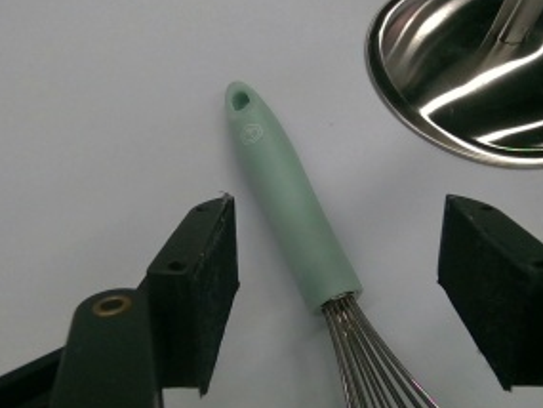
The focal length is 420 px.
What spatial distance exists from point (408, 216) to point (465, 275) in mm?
105

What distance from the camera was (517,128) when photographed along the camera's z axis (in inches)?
8.05

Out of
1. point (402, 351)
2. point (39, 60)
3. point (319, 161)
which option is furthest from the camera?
point (39, 60)

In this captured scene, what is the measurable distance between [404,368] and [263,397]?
0.183ft

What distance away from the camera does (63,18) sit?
0.263 m

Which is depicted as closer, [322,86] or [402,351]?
[402,351]

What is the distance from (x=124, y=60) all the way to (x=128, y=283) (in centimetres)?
13.4

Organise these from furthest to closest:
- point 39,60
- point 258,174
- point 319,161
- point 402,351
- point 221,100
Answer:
point 39,60 > point 221,100 > point 319,161 > point 258,174 > point 402,351

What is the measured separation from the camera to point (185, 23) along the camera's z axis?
25.6 cm

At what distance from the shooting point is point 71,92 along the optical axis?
0.234m

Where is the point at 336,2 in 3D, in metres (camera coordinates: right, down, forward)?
(0.041, -0.127, 0.259)

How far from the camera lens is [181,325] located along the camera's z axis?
0.240 feet

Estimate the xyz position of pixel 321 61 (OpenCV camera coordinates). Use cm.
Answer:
(2.9, -8.2, 23.7)

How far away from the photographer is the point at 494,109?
20.9cm

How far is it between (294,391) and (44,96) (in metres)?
0.202

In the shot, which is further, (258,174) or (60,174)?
(60,174)

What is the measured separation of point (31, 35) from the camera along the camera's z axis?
0.257 metres

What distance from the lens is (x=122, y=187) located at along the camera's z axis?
0.205 m

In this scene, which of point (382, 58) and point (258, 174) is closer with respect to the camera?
point (258, 174)

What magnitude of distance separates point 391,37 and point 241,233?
5.77 inches

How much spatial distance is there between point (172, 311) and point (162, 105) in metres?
0.175

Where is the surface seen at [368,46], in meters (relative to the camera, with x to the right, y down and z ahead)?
(0.057, -0.092, 0.237)

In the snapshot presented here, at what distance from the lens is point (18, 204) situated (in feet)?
0.667
